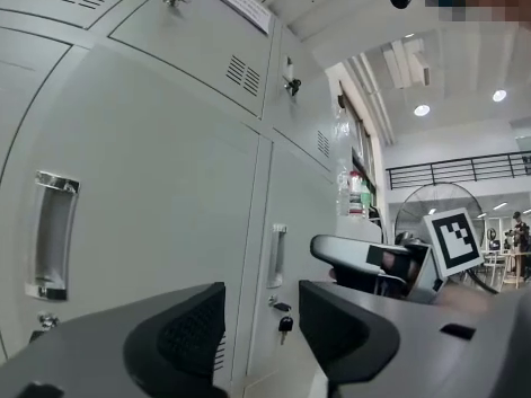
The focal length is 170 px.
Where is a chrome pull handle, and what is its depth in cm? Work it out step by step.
Location: (279, 229)
Endpoints: (274, 287), (280, 224)
Size in the image = √((280 - 274)² + (287 - 224)²) = 63 px
Real size ≈ 11.2 cm
Depth = focal length × real size / size in the image = 170 × 11.2 / 63 = 30.2 cm
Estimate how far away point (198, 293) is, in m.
0.076
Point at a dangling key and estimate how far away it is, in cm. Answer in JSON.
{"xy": [286, 323], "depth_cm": 24.0}
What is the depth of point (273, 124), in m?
0.305
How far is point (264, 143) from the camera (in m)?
0.283
